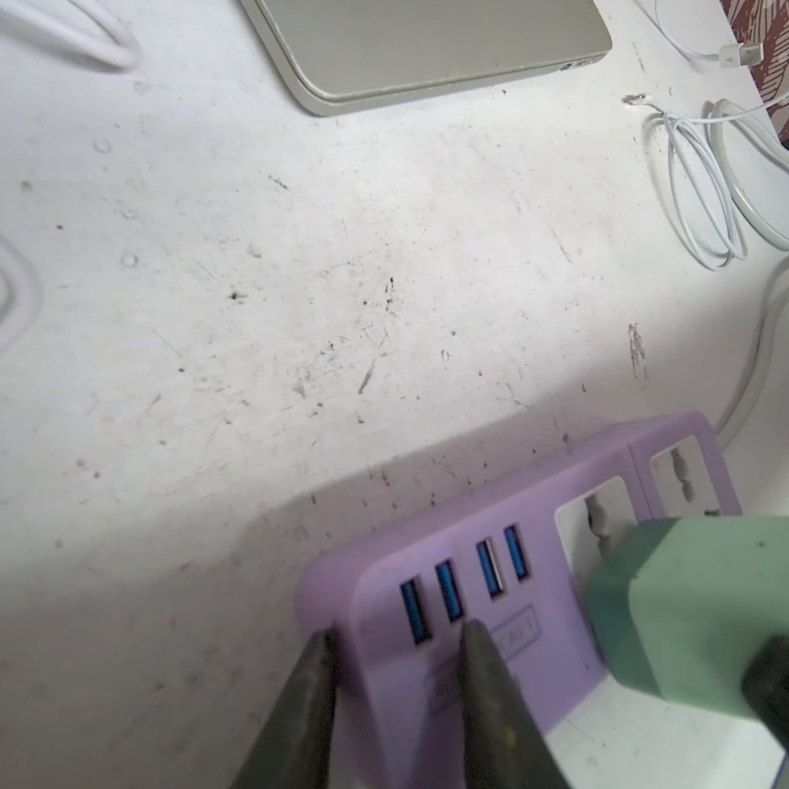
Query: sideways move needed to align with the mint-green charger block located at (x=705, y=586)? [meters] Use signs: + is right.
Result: 0.068
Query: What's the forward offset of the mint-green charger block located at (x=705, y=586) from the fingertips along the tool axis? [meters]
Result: 0.007
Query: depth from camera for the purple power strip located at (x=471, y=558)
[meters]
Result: 0.103
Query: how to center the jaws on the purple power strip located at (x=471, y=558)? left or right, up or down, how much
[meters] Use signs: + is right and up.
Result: [0.018, 0.010]
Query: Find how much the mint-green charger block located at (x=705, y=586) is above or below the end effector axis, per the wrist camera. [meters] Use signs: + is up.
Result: 0.008
